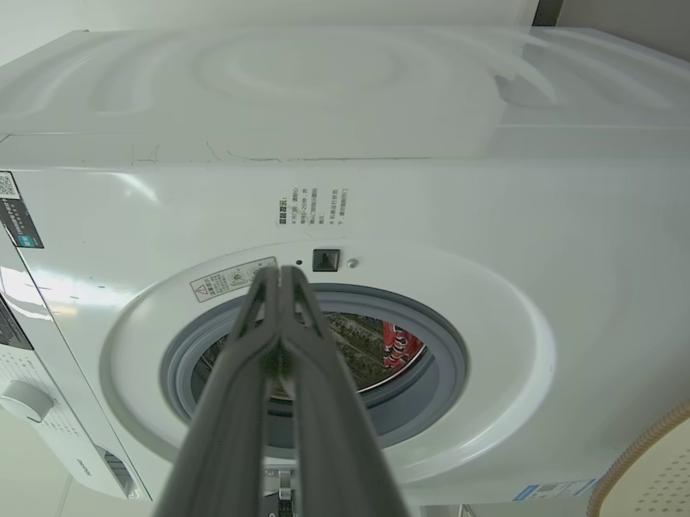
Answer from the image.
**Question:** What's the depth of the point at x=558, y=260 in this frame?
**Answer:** around 34.5 centimeters

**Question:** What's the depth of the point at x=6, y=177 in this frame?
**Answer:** around 23.1 centimeters

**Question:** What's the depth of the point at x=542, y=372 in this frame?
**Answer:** around 46.3 centimeters

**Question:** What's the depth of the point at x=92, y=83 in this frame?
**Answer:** around 36.2 centimeters

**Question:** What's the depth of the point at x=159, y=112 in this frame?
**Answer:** around 31.1 centimeters

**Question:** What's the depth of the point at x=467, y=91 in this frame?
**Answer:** around 40.0 centimeters

